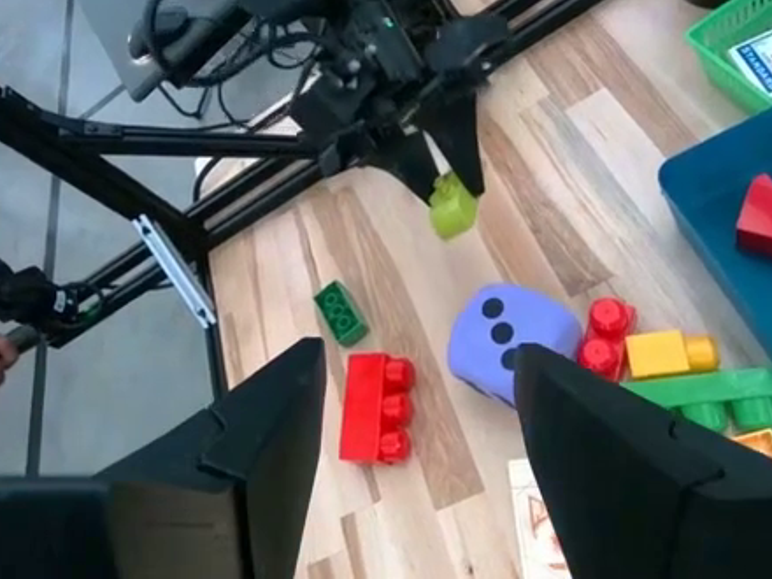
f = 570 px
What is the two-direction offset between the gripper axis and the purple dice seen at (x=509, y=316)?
95 mm to the right and 128 mm down

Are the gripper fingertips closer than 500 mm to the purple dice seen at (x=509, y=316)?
yes

